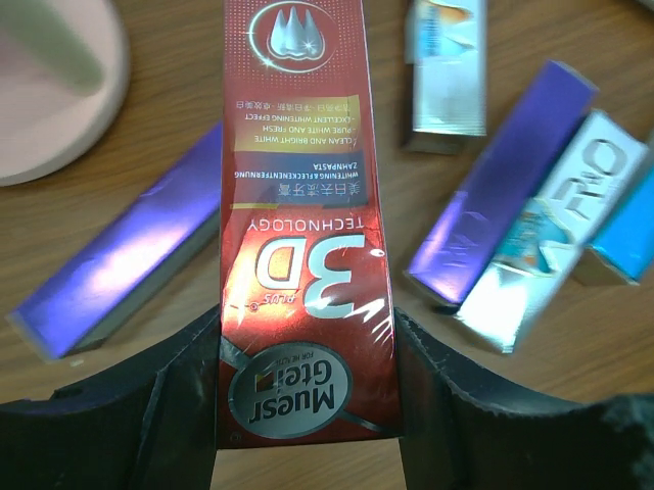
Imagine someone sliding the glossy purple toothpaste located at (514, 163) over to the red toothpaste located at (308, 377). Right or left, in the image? left
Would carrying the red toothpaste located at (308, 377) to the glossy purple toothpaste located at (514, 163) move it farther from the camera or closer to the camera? farther
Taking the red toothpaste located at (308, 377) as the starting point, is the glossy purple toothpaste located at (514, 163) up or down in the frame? up
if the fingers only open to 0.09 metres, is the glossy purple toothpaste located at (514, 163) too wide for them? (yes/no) no
